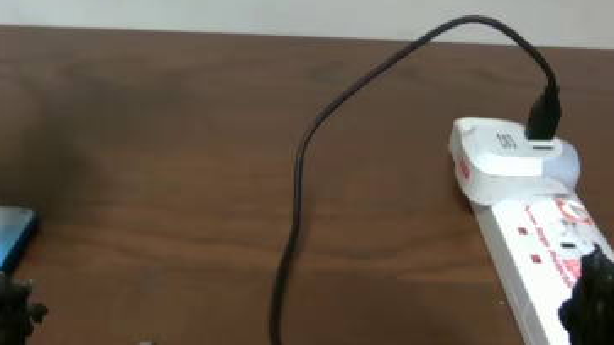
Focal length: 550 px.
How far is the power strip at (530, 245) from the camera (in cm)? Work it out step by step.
Actual size ≈ 6.1 cm
Edges: (494, 260), (593, 220)
Size in the image = √((593 − 494)² + (260 − 220)²) = 107 px
Distance from the camera = focal length × actual size / size in the image = 550 × 6.1 / 107 = 31.4 cm
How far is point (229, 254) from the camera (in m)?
0.329
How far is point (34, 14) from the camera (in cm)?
61.4
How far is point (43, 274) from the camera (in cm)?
31.5
